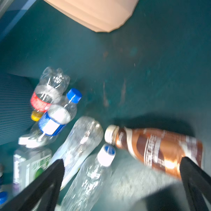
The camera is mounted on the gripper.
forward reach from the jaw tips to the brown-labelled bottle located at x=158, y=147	6.3 centimeters.
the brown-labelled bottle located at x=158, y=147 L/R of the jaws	Right.
